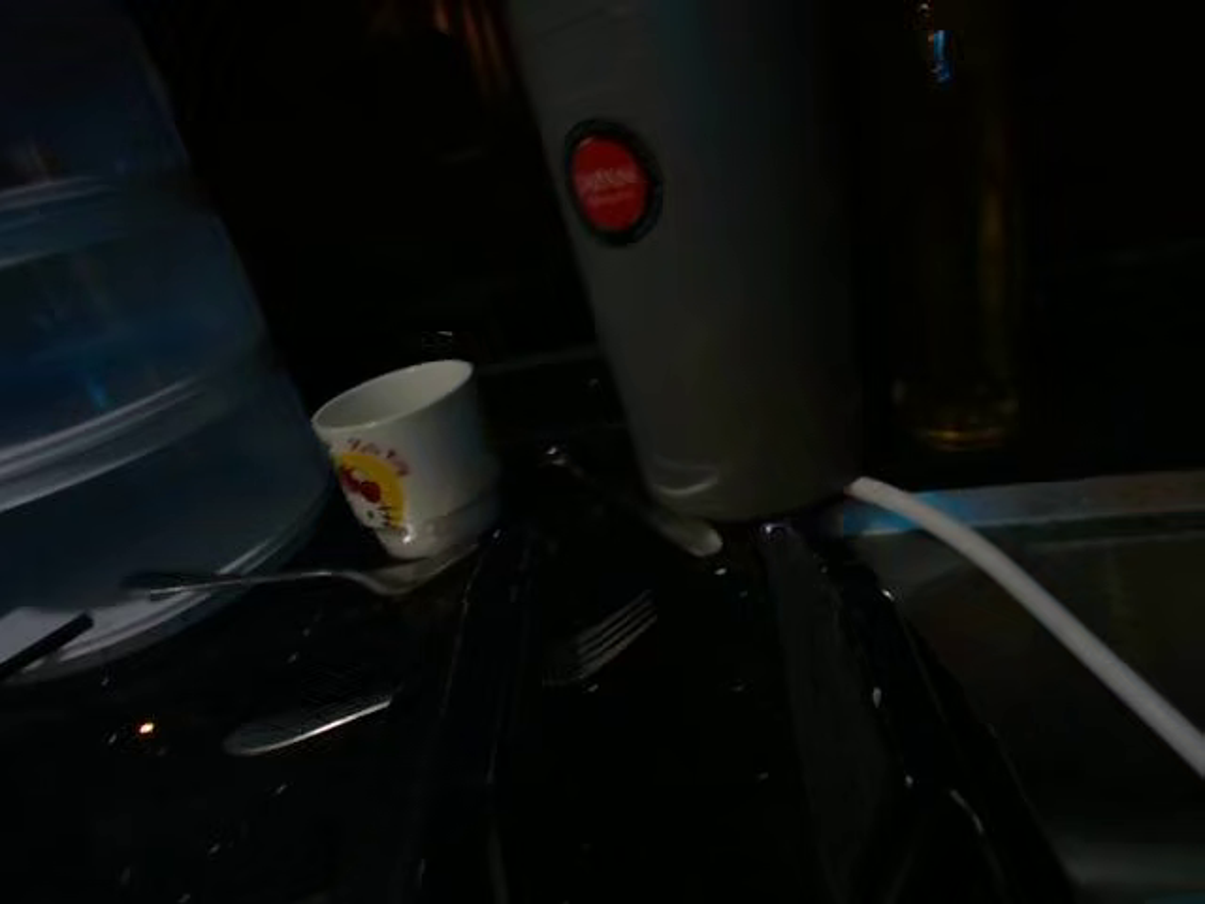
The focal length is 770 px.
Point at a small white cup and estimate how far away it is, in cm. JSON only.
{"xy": [403, 434], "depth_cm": 36.2}
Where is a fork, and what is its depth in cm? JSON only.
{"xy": [592, 648], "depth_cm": 29.1}
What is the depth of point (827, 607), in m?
0.085
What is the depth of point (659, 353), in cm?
32.3
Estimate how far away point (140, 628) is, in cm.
38.4
